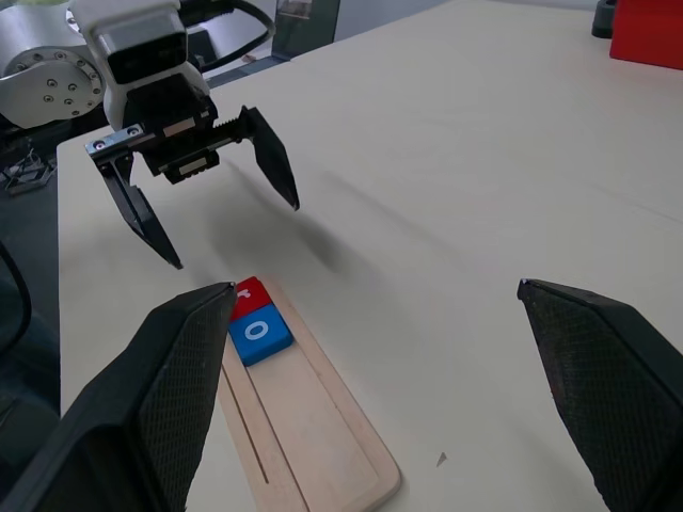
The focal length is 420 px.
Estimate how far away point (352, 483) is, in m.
0.185
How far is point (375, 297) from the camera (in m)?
0.268
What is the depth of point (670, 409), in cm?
5.7
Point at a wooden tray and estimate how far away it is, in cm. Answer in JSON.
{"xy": [314, 456], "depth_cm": 19.9}
